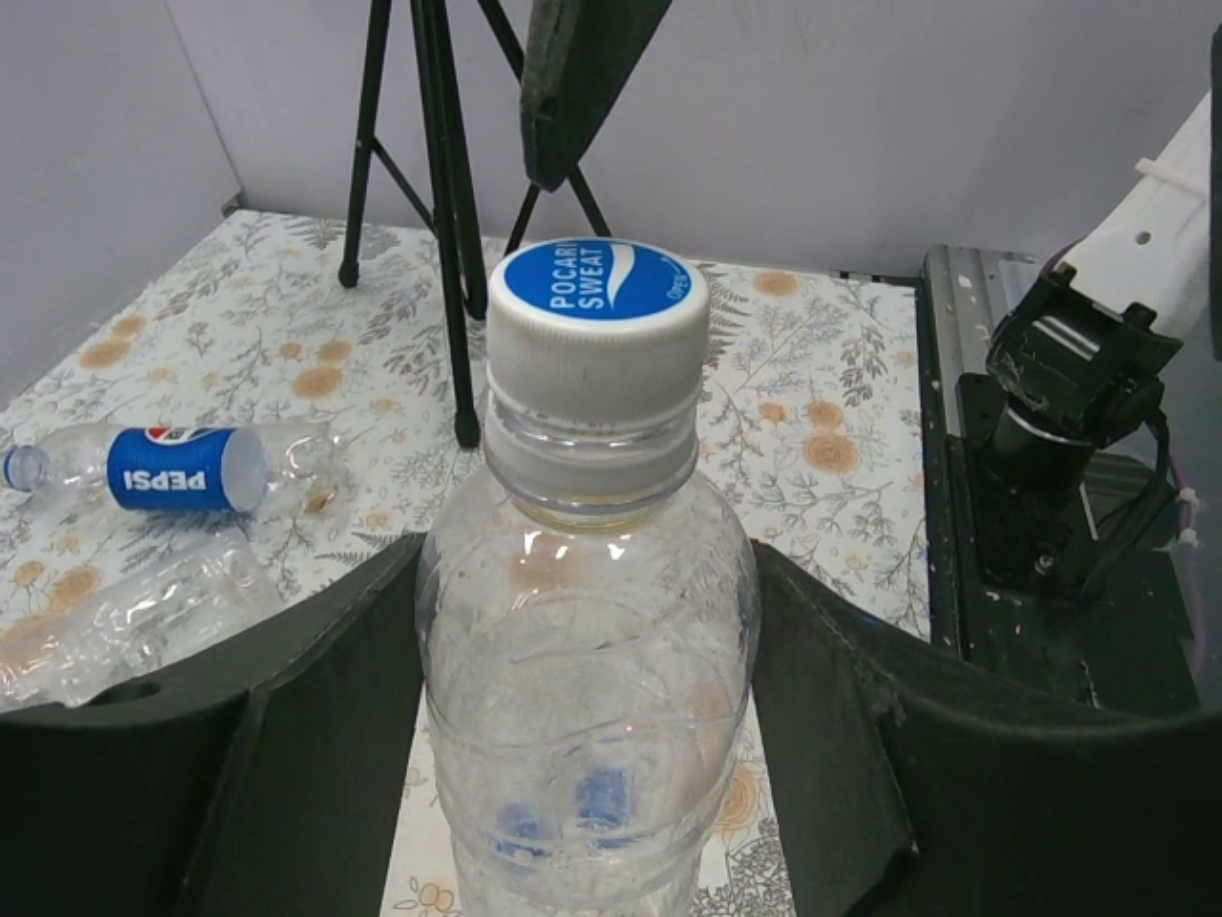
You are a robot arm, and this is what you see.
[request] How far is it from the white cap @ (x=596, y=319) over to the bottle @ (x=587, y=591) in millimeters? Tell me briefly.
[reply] Straight line: 41 millimetres.
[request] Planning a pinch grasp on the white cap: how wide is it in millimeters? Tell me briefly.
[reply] I'd say 28 millimetres.
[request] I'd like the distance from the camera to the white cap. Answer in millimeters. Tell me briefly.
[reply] Approximately 90 millimetres.
